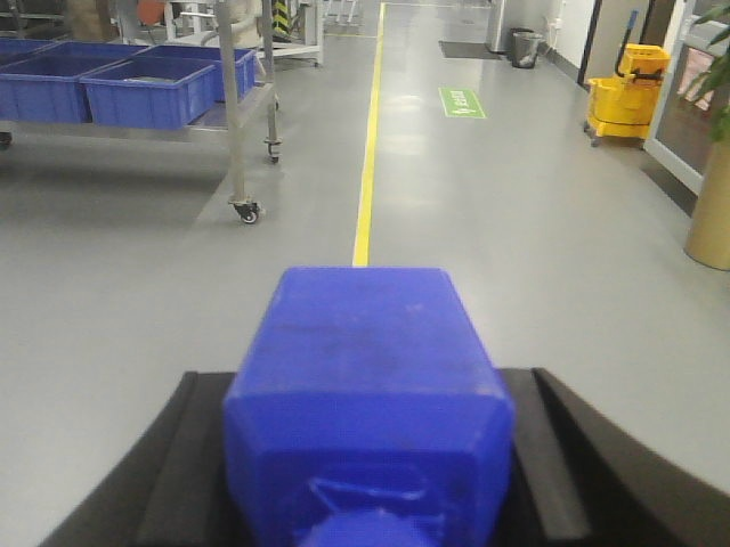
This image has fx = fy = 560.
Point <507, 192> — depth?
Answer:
About 8.7 ft.
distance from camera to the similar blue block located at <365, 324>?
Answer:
It's 0.3 ft away.
